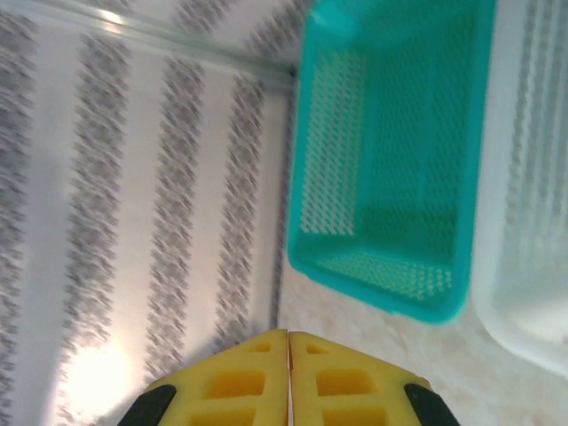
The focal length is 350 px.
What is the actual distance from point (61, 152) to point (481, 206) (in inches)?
23.86

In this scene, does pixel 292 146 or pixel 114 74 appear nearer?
pixel 114 74

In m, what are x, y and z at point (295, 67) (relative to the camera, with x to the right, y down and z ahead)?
(0.023, -0.314, 0.730)

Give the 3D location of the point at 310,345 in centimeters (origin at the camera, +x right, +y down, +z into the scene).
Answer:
(0.6, 3.0, 8.1)

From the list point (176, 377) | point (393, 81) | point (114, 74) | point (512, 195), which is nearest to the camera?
point (176, 377)

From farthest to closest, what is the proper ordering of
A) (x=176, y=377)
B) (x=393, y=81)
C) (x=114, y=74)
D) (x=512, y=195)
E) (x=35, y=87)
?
(x=114, y=74), (x=35, y=87), (x=393, y=81), (x=512, y=195), (x=176, y=377)

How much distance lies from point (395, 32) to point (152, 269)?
1.813 ft

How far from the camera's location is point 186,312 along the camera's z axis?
2.256 ft

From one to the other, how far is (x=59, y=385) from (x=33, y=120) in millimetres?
442

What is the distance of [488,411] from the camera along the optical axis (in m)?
0.333

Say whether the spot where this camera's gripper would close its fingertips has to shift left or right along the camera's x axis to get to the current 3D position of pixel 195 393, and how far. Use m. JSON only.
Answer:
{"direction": "left", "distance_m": 0.016}

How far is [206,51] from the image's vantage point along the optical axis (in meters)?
0.653

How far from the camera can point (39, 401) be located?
0.573 meters

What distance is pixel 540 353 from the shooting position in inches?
8.16

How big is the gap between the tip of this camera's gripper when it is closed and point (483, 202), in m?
0.206

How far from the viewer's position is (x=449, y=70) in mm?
383

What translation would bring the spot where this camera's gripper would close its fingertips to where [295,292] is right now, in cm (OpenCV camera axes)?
(2.1, 10.5, 55.6)

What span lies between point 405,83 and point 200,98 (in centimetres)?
39.6

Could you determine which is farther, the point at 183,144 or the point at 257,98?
the point at 257,98

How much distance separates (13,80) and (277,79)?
0.454 m

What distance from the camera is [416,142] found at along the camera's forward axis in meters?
0.419

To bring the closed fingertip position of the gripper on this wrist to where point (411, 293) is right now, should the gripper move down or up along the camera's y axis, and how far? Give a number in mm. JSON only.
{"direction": "down", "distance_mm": 33}

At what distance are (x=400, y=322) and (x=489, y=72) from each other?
0.985 feet

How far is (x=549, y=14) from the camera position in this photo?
0.238 m

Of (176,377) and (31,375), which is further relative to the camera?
(31,375)

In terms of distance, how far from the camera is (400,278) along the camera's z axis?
348mm

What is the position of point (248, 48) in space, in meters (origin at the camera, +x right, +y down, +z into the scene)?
(-0.070, -0.324, 0.668)
